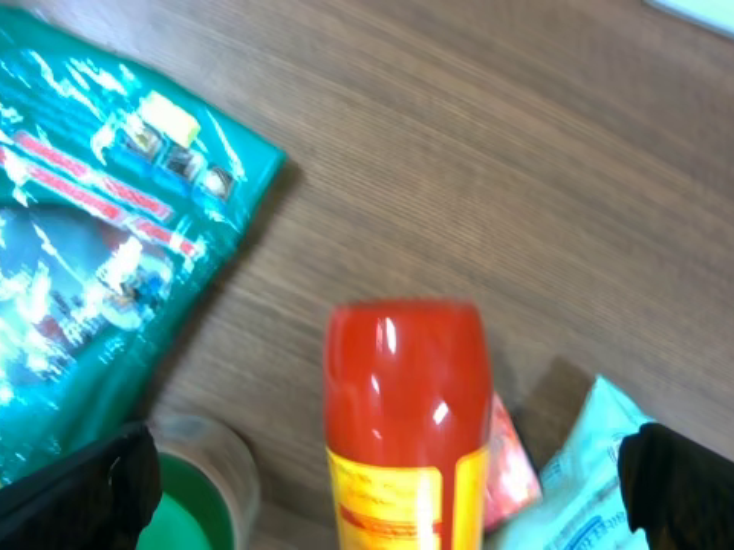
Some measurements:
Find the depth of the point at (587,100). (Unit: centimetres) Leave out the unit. 25.2
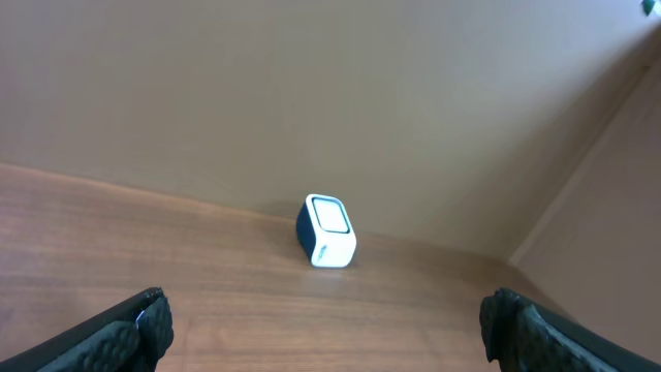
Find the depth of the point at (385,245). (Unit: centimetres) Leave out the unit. 79.1
